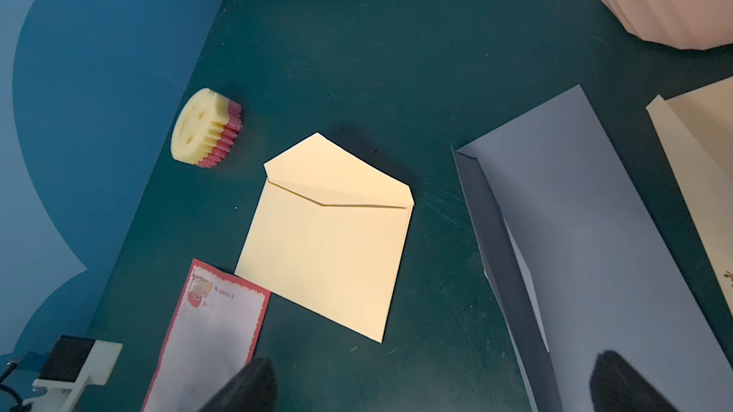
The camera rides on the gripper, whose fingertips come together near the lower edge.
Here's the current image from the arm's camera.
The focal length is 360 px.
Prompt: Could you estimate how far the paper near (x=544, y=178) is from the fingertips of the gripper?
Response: 20.0 centimeters

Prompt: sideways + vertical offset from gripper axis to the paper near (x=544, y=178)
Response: right: 8.9 centimeters, down: 3.4 centimeters

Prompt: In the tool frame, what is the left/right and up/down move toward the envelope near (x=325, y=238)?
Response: left: 9.8 centimeters, down: 12.7 centimeters

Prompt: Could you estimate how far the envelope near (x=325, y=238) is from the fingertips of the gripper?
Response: 28.3 centimeters

